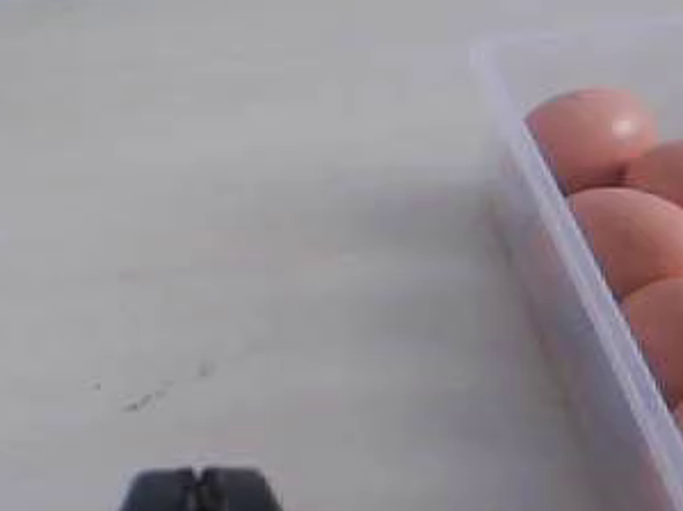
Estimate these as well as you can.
<question>how much farther is pixel (432, 167) compared to pixel (521, 156)</question>
<answer>8.2 cm</answer>
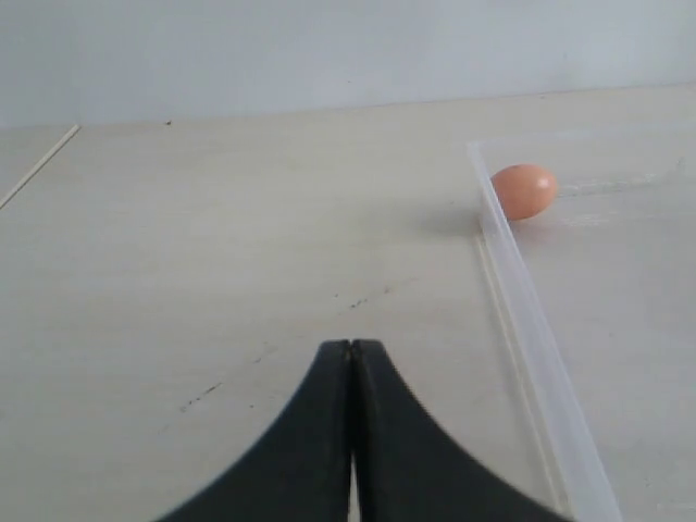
<question>how much farther is pixel (51, 89) compared to pixel (359, 166)</question>
<answer>10.0 cm</answer>
